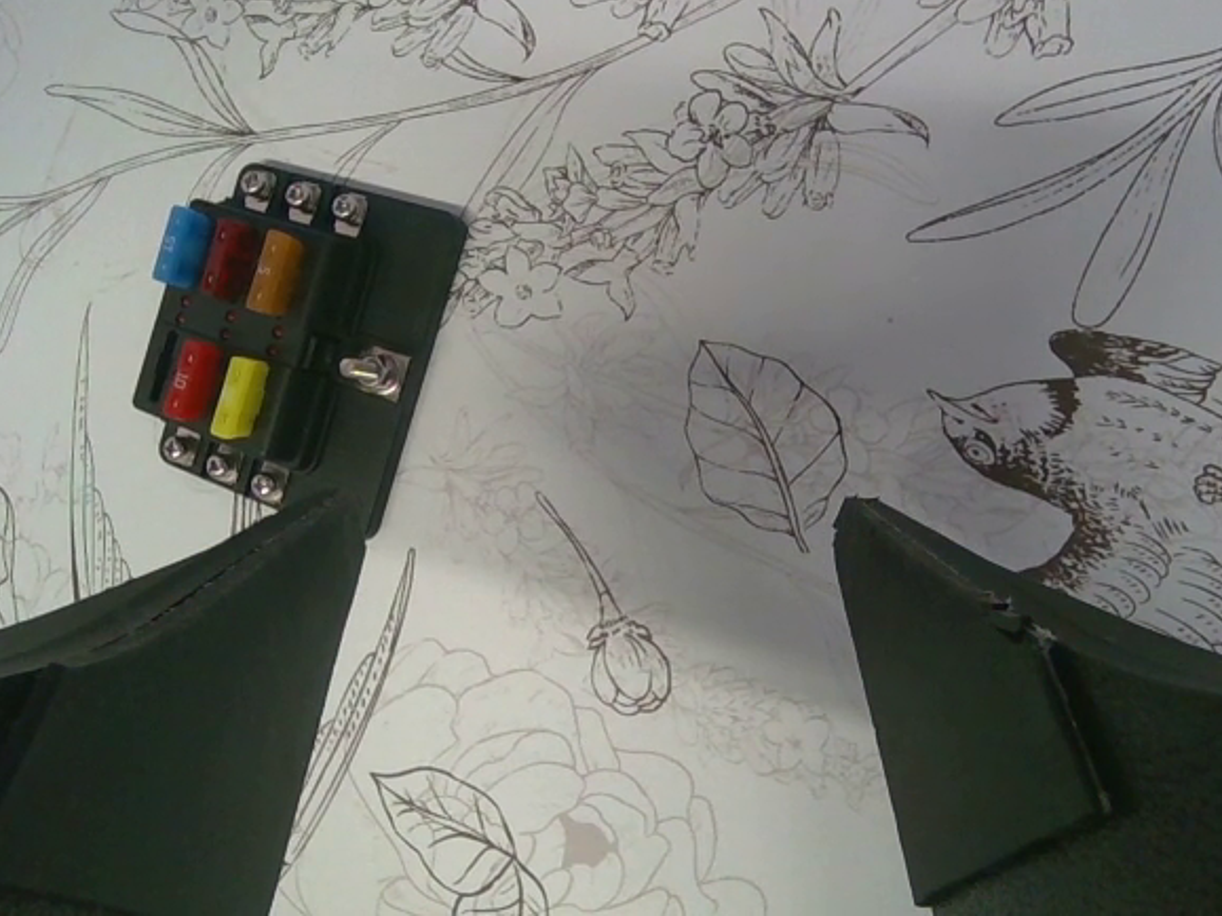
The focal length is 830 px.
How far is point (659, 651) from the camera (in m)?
0.187
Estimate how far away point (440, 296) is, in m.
0.205
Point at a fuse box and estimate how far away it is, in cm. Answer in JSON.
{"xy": [304, 283], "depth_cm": 19.6}
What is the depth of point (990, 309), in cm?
17.0
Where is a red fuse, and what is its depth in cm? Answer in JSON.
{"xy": [188, 399], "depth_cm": 19.6}
